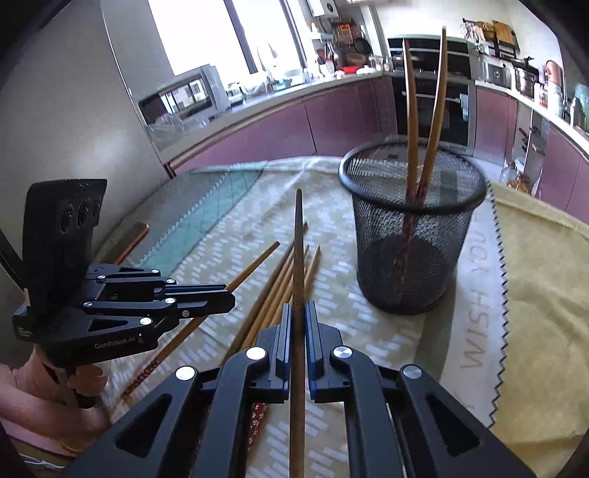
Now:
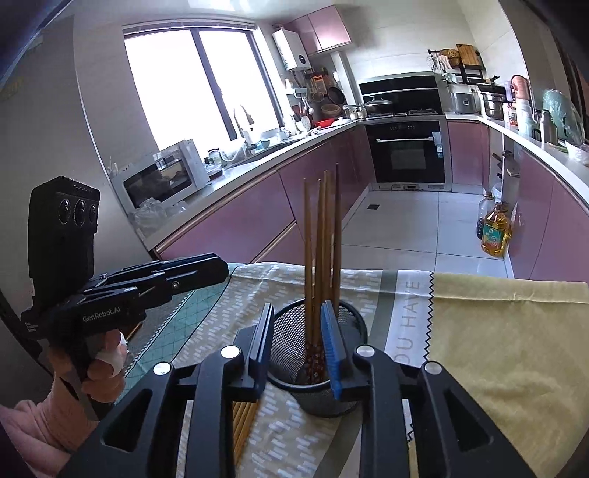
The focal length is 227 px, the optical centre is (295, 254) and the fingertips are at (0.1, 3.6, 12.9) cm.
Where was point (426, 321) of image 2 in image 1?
[492, 220]
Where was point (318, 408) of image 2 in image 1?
[395, 298]
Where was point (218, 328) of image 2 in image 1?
[246, 219]
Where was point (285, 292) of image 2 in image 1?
[330, 181]
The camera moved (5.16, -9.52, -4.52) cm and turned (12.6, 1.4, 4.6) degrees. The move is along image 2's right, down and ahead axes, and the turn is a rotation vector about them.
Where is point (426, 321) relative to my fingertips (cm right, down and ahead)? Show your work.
Same point in image 1: (492, 220)
Lens distortion: too large to triangulate
Depth by eye ~ 23.0 cm
Right of the camera ~ 15.5 cm
Down from the camera ~ 8.0 cm
Offset = (right, down, depth) - fingertips = (15.5, 8.0, 23.0) - (0.1, 3.6, 12.9) = (15.4, 4.4, 10.1) cm
Is that point where the fingertips would close? no
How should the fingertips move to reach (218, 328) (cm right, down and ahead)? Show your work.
Same point in image 1: (246, 219)
Lens distortion: too large to triangulate
Depth by eye ~ 33.1 cm
Right of the camera ~ -12.3 cm
Down from the camera ~ 11.8 cm
Offset = (right, down, depth) - fingertips = (-12.3, 11.8, 33.1) - (0.1, 3.6, 12.9) = (-12.4, 8.2, 20.2) cm
Is that point where the fingertips would close? no
